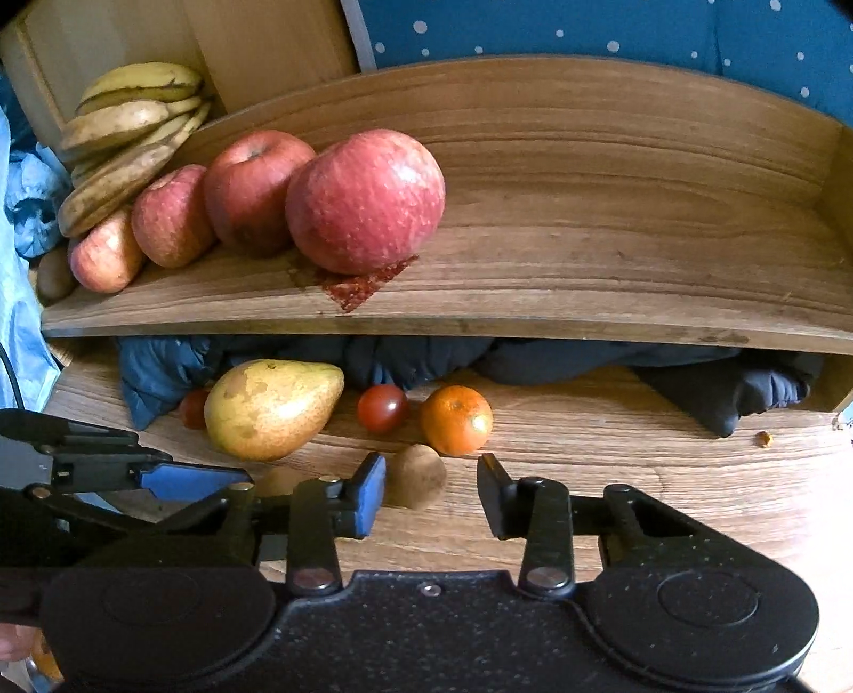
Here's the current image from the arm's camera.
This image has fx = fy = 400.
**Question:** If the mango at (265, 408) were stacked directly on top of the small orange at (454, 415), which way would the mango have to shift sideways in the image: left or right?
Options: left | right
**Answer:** right

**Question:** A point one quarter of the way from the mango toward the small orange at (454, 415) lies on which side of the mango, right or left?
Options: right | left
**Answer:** right

